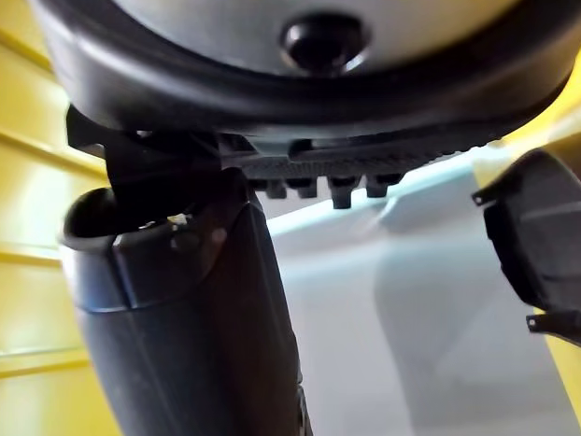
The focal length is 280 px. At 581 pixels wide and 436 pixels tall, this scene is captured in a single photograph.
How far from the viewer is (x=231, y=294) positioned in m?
0.066

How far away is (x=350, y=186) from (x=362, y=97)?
0.053 metres

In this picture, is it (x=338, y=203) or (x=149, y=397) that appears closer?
(x=149, y=397)

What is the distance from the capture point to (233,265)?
6.8cm

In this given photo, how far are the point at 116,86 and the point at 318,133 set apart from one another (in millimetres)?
43

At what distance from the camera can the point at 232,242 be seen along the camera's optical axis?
0.068 metres

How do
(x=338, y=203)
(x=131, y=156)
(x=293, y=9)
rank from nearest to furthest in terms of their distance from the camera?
(x=293, y=9), (x=131, y=156), (x=338, y=203)

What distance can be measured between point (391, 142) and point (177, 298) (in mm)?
62

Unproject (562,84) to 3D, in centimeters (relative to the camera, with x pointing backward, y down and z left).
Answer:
(-6.3, -3.0, -6.2)

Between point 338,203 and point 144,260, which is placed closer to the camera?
point 144,260

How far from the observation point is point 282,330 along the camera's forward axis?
8.5 centimetres

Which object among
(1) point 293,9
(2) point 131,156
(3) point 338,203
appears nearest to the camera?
(1) point 293,9

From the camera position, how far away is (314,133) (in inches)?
2.61

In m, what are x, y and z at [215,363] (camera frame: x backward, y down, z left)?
(-0.061, 0.032, 0.016)

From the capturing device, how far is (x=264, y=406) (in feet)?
0.247

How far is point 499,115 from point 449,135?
1.0 centimetres

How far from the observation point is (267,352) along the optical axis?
77 millimetres

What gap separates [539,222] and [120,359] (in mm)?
245

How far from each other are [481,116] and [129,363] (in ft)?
0.312

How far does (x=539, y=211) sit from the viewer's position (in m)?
0.187

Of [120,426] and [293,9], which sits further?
[120,426]

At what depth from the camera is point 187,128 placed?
2.52 inches

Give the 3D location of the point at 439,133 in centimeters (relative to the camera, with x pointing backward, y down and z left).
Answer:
(-6.7, -2.0, -3.6)
